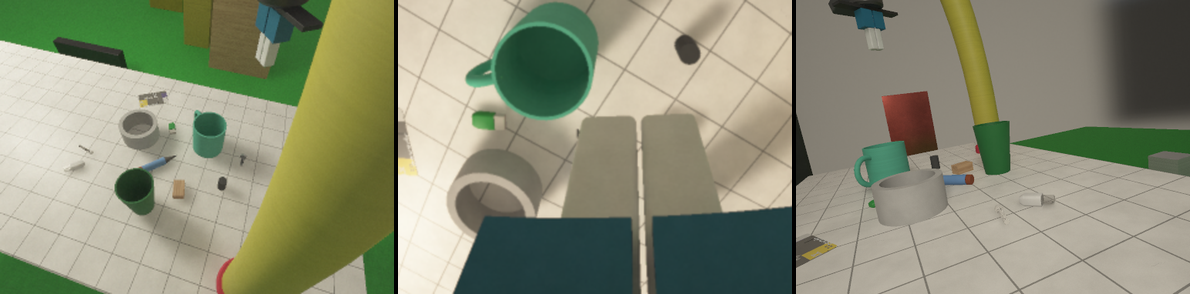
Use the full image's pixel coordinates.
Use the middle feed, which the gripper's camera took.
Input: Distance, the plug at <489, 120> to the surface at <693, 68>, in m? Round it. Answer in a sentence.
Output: The estimated distance from the surface at <693, 68> to the plug at <489, 120> is 0.21 m.
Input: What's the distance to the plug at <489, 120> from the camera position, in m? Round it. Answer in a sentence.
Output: The depth at the plug at <489, 120> is 0.41 m.
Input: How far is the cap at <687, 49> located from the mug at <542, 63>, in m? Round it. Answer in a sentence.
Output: The cap at <687, 49> and the mug at <542, 63> are 0.13 m apart.
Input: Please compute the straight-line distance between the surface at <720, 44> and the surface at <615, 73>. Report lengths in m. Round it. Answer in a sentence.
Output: The real-world distance between the surface at <720, 44> and the surface at <615, 73> is approximately 0.10 m.
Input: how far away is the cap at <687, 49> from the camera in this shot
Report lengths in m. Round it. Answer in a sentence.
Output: The cap at <687, 49> appears at a camera distance of 0.34 m.
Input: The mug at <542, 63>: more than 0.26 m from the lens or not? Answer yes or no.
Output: yes
